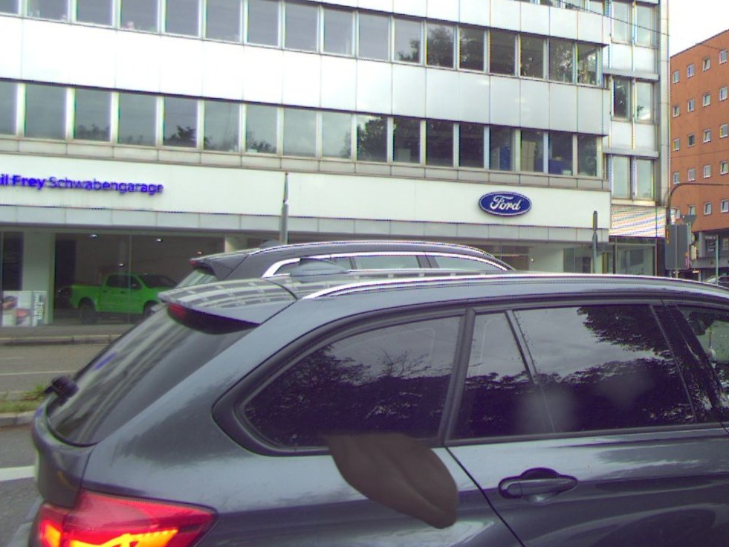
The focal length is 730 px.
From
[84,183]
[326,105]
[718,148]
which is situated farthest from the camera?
[718,148]

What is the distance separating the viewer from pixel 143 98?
27.3 m

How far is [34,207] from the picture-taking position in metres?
23.5

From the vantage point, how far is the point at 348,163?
25.5 m

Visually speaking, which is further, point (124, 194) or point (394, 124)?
point (394, 124)

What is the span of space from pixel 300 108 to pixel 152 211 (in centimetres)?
711

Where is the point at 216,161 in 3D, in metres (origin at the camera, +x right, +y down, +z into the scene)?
(-4.61, -3.45, 24.55)

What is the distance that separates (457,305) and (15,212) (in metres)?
23.6

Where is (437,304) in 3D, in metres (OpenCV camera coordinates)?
(0.22, 0.09, 2.19)

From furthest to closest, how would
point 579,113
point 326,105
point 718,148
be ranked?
point 718,148 → point 579,113 → point 326,105

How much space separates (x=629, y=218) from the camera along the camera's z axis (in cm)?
3161

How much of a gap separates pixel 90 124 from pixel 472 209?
14.7 metres

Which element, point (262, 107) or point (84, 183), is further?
point (262, 107)

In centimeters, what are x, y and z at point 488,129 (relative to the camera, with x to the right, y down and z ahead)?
(507, -563, 2923)

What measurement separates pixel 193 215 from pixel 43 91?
618 cm

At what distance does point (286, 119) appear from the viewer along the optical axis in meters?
27.3

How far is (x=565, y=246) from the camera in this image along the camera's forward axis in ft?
102

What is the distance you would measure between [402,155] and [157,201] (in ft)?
30.4

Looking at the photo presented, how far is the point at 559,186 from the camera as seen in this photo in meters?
27.2

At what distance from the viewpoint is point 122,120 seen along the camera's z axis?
103 feet

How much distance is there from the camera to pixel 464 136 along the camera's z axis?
3170cm

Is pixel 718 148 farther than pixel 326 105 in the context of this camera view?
Yes

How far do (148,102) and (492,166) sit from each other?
12.0m
